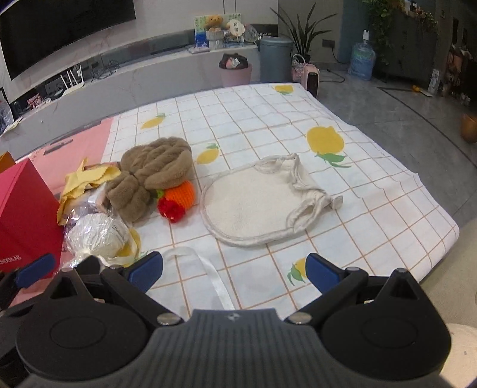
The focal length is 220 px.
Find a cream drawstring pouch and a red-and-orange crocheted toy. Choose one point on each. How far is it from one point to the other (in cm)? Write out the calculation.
Cream drawstring pouch: at (269, 200), depth ≈ 26.9 cm
Red-and-orange crocheted toy: at (176, 200), depth ≈ 24.2 cm
Gap in the image plane ≈ 10.6 cm
Depth gap = 26.9 - 24.2 = 2.7 cm
Total distance = √(gap in the image plane² + depth gap²) = √(10.6² + 2.7²) = 10.9 cm
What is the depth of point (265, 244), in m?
0.232
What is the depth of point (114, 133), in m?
0.411
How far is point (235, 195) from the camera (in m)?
0.277
